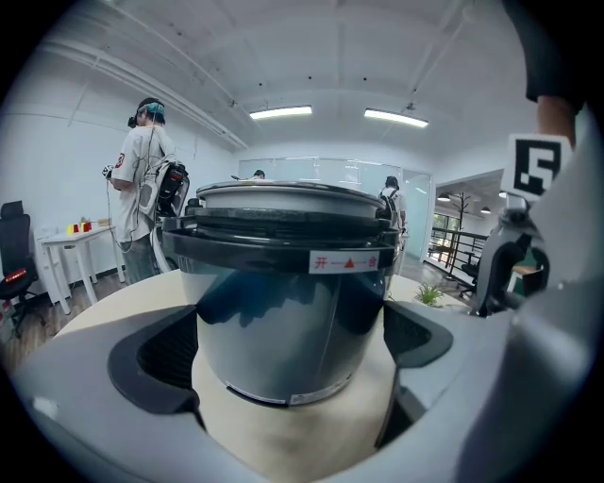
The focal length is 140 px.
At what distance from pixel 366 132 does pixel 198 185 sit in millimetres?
4402

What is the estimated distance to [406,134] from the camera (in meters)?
2.763

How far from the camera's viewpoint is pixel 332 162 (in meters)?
3.401

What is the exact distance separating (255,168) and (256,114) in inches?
65.37

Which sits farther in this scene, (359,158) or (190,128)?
(359,158)

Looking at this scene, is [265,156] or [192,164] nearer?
[192,164]

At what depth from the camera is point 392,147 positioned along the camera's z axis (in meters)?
2.970

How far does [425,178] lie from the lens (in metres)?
2.962

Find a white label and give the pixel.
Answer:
[348,261]

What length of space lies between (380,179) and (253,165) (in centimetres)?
354.6

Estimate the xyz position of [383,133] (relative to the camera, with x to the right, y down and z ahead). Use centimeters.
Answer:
(223.7, -282.6, 291.2)

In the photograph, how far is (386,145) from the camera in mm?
2992

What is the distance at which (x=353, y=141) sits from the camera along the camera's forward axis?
3.150 metres

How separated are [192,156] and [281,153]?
2.268m

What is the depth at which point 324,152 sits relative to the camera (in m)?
3.372

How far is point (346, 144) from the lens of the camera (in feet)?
10.537

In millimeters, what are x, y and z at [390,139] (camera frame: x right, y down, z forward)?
(2416, -2680, 2918)
